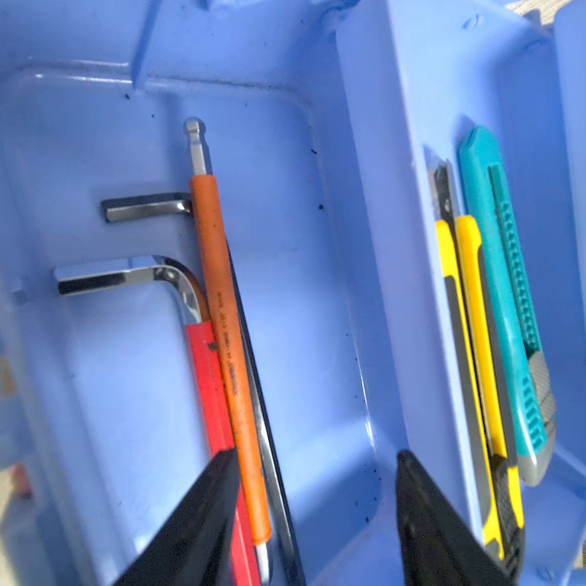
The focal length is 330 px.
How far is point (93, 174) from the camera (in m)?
0.13
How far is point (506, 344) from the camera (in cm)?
14.4
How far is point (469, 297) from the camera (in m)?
0.12
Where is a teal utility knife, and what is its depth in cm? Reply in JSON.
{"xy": [480, 151], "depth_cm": 14.1}
